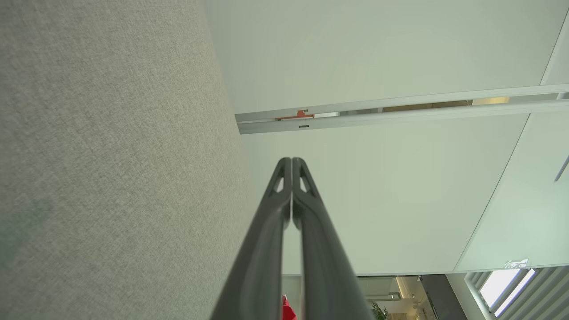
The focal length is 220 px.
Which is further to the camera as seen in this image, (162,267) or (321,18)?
(321,18)

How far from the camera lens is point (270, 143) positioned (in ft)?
2.608

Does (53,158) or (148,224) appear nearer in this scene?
(53,158)

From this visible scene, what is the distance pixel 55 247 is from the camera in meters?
0.120

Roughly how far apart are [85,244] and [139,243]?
4.5 centimetres

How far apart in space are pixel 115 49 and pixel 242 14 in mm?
528

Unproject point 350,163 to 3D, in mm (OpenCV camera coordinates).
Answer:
(253, 42, 812)

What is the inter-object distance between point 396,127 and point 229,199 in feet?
2.022

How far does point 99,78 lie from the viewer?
0.496ft

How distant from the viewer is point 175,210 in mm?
221

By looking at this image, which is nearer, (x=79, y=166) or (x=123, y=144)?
(x=79, y=166)

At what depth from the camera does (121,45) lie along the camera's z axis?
0.170 metres

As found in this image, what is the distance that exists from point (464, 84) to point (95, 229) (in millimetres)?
876

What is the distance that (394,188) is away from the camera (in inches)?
33.66

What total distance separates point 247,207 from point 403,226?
0.836 meters

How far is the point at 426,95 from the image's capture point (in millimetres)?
665

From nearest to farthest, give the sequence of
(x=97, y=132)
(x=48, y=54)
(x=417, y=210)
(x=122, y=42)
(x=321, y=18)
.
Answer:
(x=48, y=54) < (x=97, y=132) < (x=122, y=42) < (x=321, y=18) < (x=417, y=210)

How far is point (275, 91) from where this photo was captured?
70.1 cm

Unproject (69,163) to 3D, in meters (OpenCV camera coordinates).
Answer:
(-0.133, 0.007, 0.130)

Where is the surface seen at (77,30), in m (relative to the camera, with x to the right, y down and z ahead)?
(-0.137, -0.081, 0.137)

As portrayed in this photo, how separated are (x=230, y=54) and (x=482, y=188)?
1043 mm

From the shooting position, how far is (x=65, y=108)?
0.421ft

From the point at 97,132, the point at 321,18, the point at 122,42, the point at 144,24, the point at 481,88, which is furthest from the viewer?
the point at 481,88
